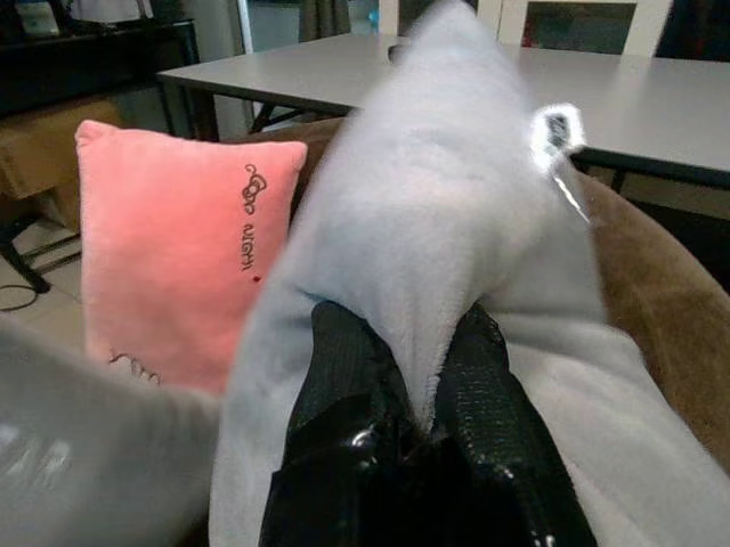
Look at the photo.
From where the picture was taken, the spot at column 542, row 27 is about 1100 mm away.
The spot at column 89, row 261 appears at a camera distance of 560 mm.
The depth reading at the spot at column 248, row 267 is 559 mm.
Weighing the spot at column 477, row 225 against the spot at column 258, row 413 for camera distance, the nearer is the spot at column 477, row 225.
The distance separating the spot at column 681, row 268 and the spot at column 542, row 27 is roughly 935 mm.
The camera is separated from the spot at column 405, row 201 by 78 mm.
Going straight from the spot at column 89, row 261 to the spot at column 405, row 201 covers 590 mm.
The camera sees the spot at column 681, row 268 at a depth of 378 mm.
